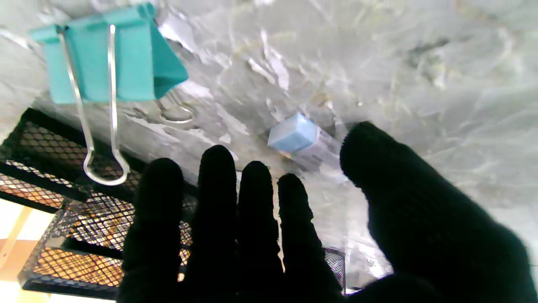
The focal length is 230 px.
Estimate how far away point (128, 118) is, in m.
0.129
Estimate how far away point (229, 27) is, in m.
0.073
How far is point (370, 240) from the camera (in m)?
0.266
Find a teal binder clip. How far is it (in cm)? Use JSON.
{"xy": [112, 61], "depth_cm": 7.4}
